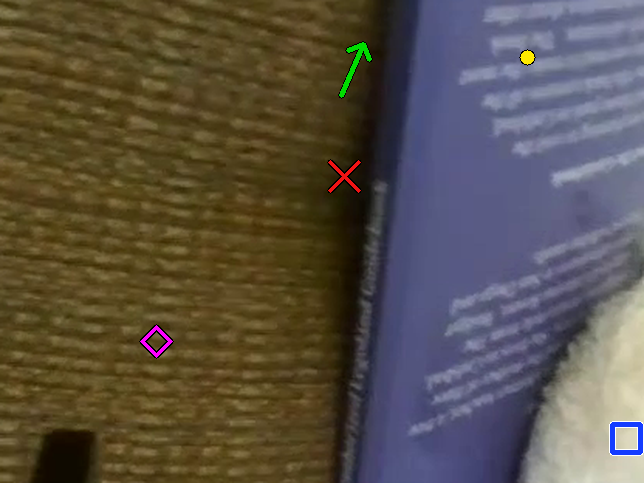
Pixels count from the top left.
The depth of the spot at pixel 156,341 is 22.4 cm.
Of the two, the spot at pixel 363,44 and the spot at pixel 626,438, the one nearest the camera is the spot at pixel 363,44.
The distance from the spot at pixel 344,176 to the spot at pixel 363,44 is 2.8 cm.
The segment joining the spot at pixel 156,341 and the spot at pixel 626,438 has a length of 11.7 cm.
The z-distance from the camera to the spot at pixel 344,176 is 23.8 cm.
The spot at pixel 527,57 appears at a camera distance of 23.6 cm.
